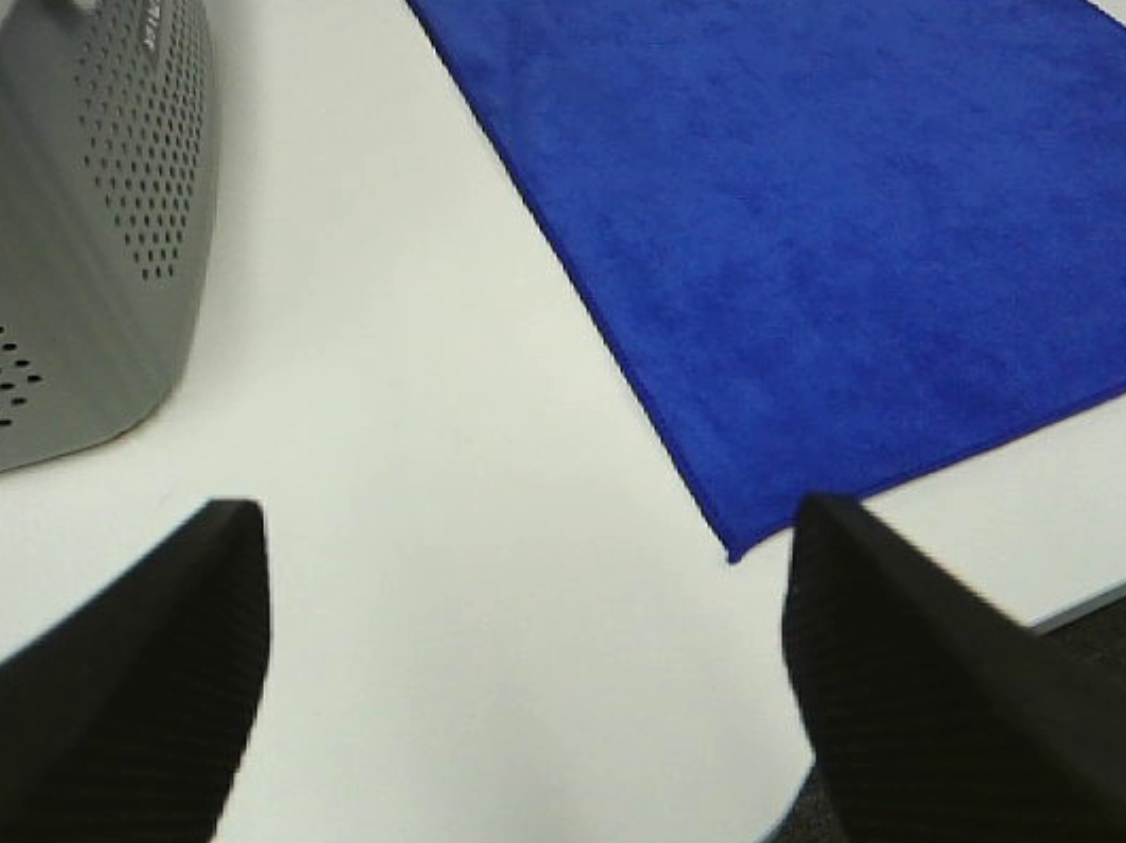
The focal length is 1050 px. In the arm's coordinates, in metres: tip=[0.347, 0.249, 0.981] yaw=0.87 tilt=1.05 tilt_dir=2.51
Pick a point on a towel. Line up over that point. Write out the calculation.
Towel: pixel (850, 153)
Where the gripper would land: below the picture
Gap right in the picture: about 0.138 m
Gap up in the picture: about 0.328 m
Picture right, in the arm's axes = (cos(yaw), sin(yaw)) = (cos(0.87), sin(0.87)) = (0.645, 0.764)
Picture up, in the arm's axes = (-sin(yaw), cos(yaw)) = (-0.764, 0.645)
Move = gap right * picture right + gap up * picture up = 0.138 * (0.645, 0.764) + 0.328 * (-0.764, 0.645) = (-0.162, 0.317) m
New position = tip + move = (0.347, 0.249) + (-0.162, 0.317) = (0.185, 0.566) m
Length of the move = sqrt((-0.162)^2 + 0.317^2) = 0.356 m
Lined up before moving (within 0.02 m)? 0.356 >= 0.02, so no
